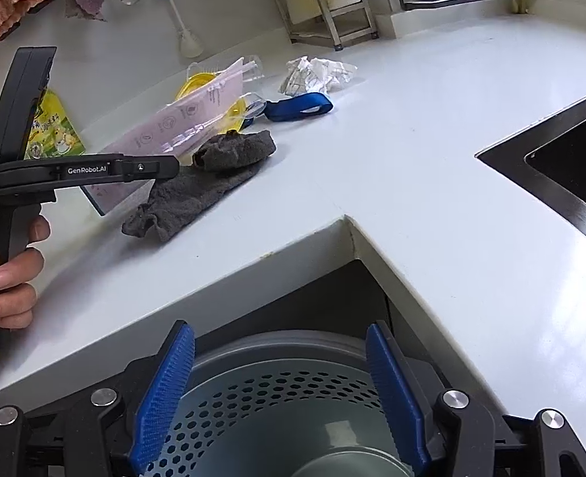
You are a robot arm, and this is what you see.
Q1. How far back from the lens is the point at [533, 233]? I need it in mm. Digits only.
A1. 144

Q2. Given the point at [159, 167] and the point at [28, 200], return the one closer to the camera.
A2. point at [28, 200]

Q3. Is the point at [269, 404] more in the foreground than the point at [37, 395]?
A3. No

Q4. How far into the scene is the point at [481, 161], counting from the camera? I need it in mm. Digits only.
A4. 195

